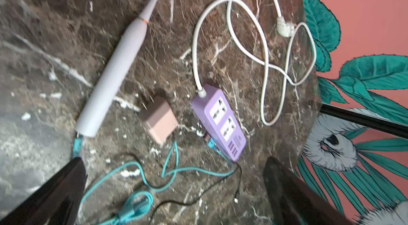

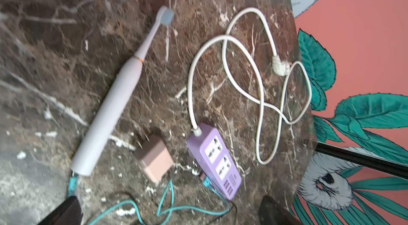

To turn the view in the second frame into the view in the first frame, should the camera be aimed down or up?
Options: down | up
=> down
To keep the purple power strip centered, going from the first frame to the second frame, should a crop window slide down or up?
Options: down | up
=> down
